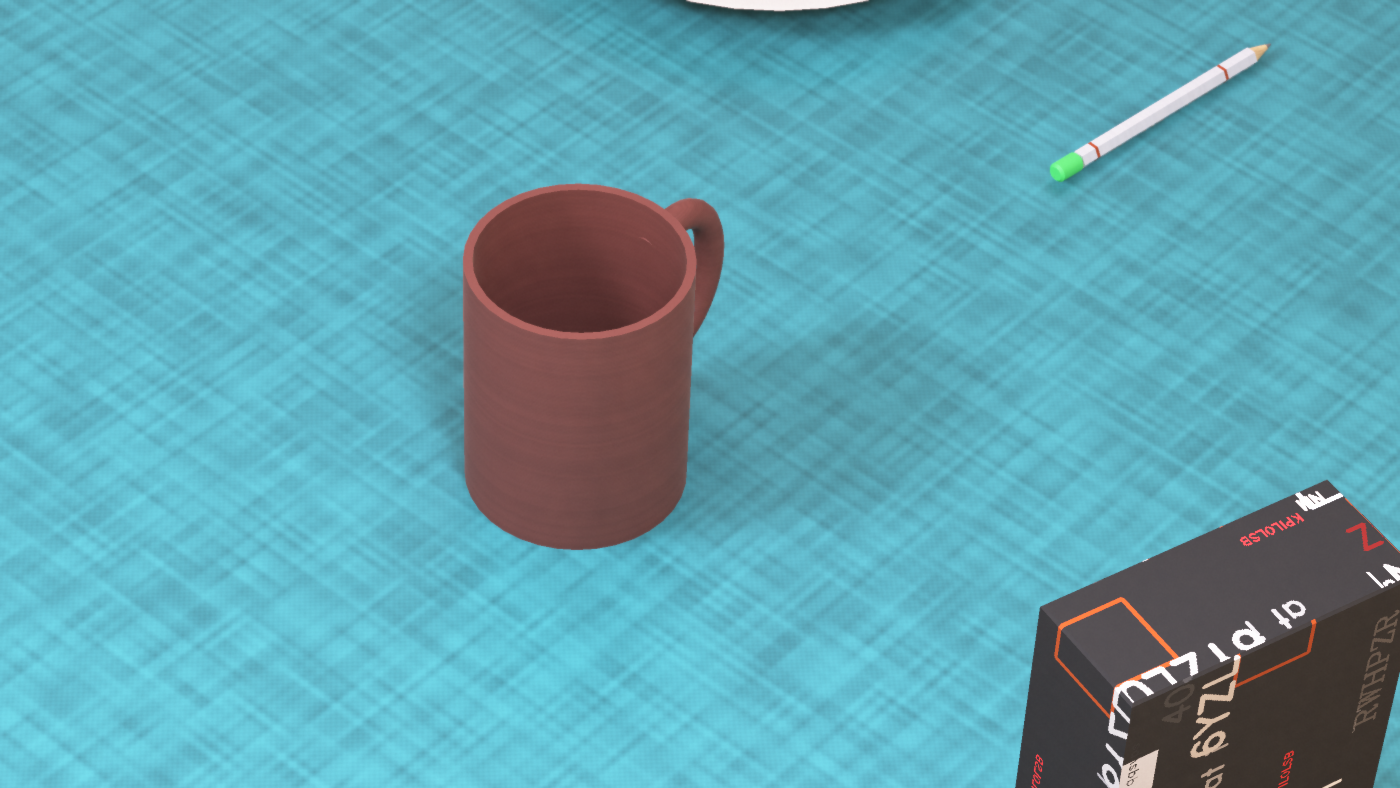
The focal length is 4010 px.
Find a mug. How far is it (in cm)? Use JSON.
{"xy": [589, 398], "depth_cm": 124.9}
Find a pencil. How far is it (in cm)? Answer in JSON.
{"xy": [1155, 113], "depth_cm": 145.6}
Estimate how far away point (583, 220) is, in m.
1.291
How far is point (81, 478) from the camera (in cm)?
131.1
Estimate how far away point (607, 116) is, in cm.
145.4
